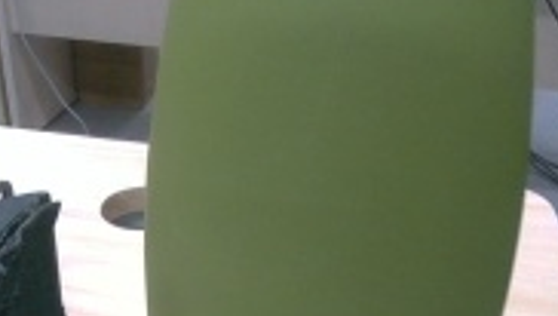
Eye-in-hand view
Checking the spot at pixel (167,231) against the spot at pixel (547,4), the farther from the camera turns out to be the spot at pixel (547,4).
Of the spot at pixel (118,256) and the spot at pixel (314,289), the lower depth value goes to the spot at pixel (314,289).
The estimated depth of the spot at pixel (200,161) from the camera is 9.8 cm.
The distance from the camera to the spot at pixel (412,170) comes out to 9.3 cm.
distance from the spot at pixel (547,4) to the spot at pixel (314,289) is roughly 151.6 cm
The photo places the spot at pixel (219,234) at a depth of 9.9 cm.
